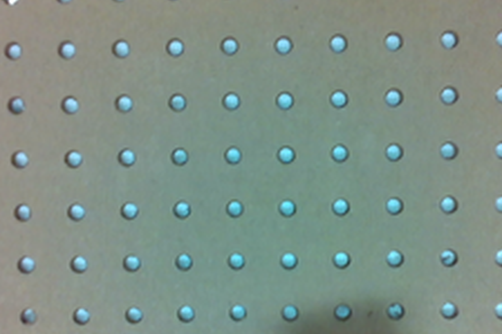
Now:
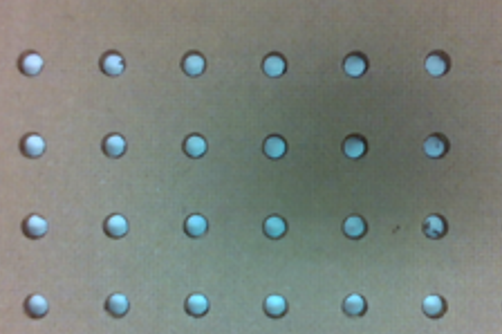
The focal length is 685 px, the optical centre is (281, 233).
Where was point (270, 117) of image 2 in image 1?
[285, 242]
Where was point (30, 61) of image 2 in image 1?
[128, 208]
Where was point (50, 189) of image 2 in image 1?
[143, 291]
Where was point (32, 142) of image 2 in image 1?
[130, 260]
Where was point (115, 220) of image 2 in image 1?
[185, 310]
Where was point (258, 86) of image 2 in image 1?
[277, 222]
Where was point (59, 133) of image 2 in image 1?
[148, 255]
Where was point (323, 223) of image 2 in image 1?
[322, 310]
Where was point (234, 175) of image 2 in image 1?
[262, 280]
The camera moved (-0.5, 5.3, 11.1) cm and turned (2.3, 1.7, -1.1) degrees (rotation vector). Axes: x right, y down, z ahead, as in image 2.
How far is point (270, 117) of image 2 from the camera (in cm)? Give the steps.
In image 1: (285, 242)
Lens distortion: small
Corrected for the turn = (285, 242) rotated by (-2.3, -1.7, 1.1) degrees = (264, 269)
Shift in y = 269 − 117 = 152 px
Pixels from centre = 269 − 233 = 36 px
Depth = (focal length × move down − pixels from centre × move ahead) / shift = (685 × 5.3 − 36 × 11.1) / 152 = (3630.5 − 399.6) / 152 = 3230.9 / 152 = 21.3 cm
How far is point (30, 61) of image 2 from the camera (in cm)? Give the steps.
In image 1: (128, 208)
Lens distortion: small
Corrected for the turn = (128, 208) rotated by (-2.3, -1.7, 1.1) degrees = (107, 232)
Shift in y = 232 − 61 = 171 px
Pixels from centre = 232 − 233 = -1 px
Depth = (focal length × move down − pixels from centre × move ahead) / shift = (685 × 5.3 − (-1) × 11.1) / 171 = (3630.5 − (-11.1)) / 171 = 3641.6 / 171 = 21.3 cm
